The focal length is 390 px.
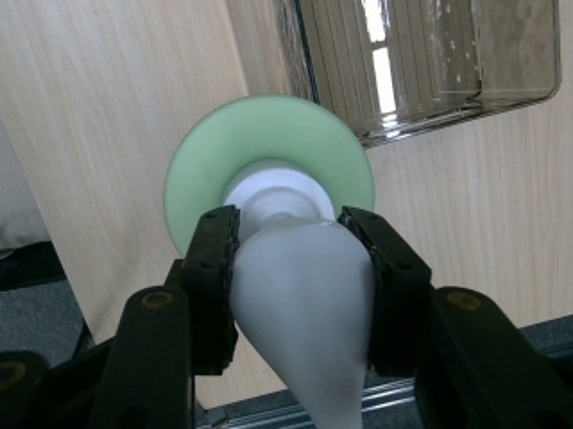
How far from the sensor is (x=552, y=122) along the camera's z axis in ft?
1.134

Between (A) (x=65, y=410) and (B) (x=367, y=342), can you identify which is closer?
(A) (x=65, y=410)

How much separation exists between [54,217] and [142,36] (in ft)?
0.533

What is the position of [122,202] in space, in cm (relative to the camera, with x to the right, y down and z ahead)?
(-13.6, -1.0, 31.4)

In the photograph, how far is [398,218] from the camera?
0.350m

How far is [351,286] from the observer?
0.084 metres

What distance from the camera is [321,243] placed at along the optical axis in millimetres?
86

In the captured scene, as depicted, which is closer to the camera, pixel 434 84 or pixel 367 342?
pixel 367 342

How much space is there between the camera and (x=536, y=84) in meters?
0.269

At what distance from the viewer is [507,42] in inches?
11.34

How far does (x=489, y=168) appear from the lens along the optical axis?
1.143 ft

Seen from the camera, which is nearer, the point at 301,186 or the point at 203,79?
the point at 301,186

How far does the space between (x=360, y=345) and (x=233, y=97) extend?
0.260 meters

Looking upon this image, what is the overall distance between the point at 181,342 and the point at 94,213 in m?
0.291

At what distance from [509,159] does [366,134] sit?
0.144 metres

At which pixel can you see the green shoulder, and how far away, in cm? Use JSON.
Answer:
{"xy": [271, 134], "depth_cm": 16.6}

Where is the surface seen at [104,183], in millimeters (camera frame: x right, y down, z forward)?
(-149, -26, 308)

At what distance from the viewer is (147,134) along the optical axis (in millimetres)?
303
